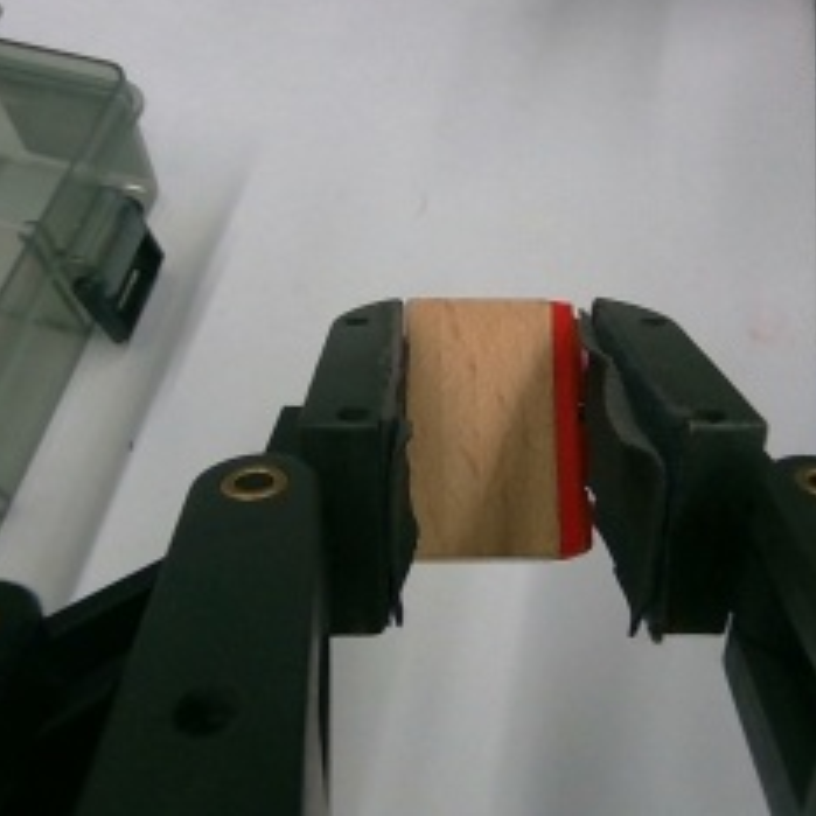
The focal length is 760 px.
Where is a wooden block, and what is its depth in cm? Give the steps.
Location: (492, 348)
Endpoints: (492, 304), (499, 556)
Apparent size = sqrt((499 - 492)^2 + (556 - 304)^2) = 252 px
Physical size: about 3.1 cm
Depth = focal length * physical size / apparent size = 760 * 3.1 / 252 = 9.3 cm
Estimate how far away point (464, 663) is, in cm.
16.8
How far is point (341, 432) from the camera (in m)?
0.078
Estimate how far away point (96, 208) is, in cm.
16.9
